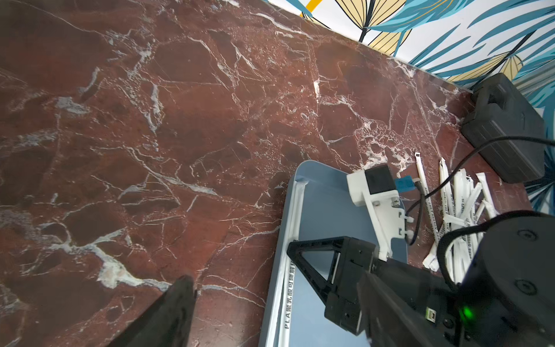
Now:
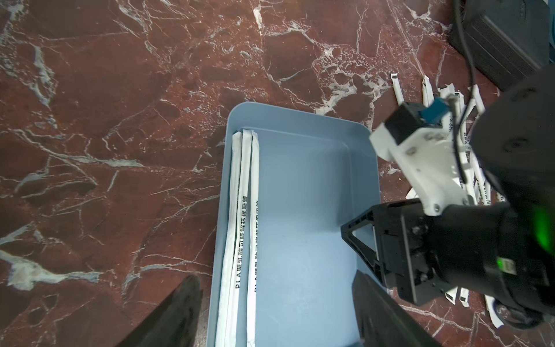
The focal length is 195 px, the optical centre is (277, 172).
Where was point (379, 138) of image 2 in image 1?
moved
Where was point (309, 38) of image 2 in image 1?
[353, 111]
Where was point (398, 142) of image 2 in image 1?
moved
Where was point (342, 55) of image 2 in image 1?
[378, 129]
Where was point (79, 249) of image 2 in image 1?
[156, 258]
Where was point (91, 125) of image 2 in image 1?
[183, 153]
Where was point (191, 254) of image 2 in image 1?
[244, 281]
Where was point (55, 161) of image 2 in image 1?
[152, 178]
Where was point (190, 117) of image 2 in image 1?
[258, 160]
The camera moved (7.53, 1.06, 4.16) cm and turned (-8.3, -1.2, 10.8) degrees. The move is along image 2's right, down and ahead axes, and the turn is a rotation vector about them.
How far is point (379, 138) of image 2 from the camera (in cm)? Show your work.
Match in image 1: it moved, so can't triangulate
Depth ~ 18.3 cm
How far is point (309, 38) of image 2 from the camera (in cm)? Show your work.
Match in image 1: (353, 111)
Lens distortion: small, but non-square pixels can throw off triangulation
Depth ~ 30.8 cm
